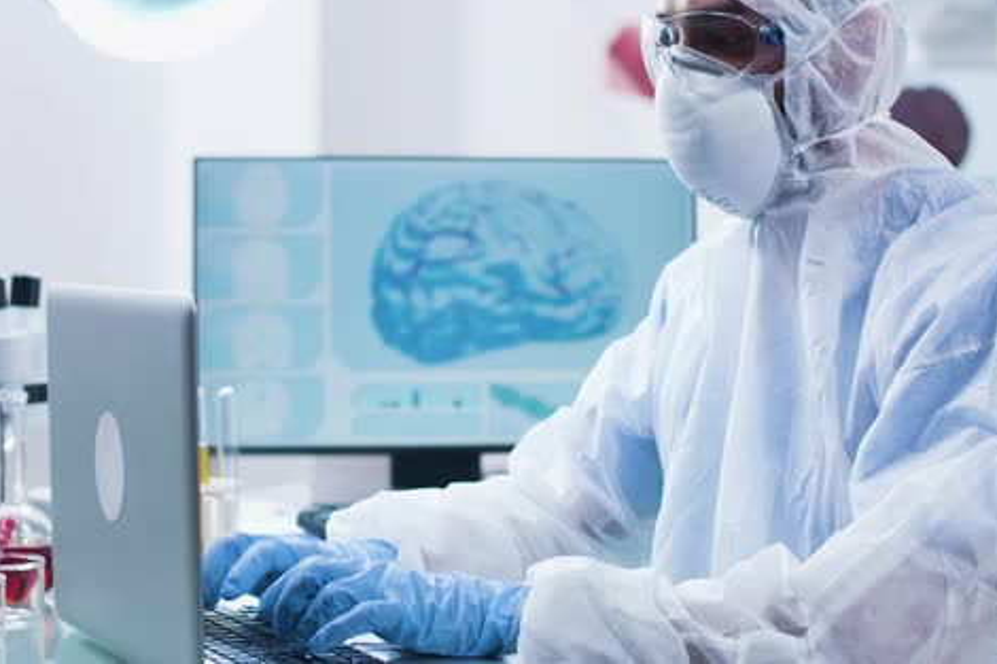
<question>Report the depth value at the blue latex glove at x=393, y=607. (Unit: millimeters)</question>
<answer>1727 millimeters</answer>
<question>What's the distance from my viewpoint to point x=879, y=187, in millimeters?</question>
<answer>1873 millimeters</answer>
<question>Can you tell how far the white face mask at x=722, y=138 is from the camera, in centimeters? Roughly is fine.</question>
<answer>190 centimeters</answer>
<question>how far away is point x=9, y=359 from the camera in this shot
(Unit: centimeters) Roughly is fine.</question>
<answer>214 centimeters</answer>
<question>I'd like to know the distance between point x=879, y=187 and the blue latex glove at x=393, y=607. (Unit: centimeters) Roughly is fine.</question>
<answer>46 centimeters</answer>
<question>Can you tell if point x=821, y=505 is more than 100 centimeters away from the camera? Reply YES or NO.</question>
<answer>YES</answer>
